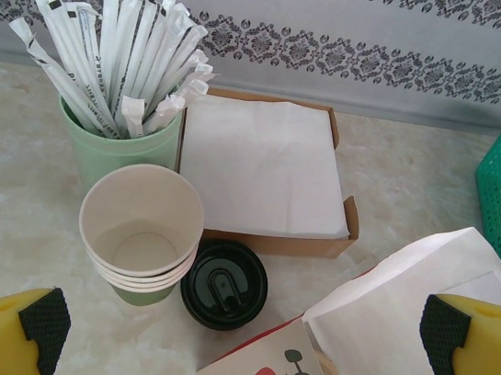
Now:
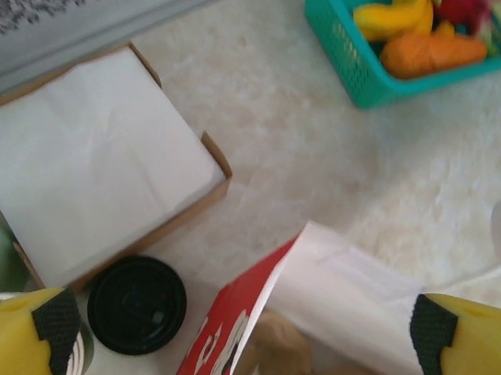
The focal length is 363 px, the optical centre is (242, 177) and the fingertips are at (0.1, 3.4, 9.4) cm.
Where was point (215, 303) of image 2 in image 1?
[271, 330]
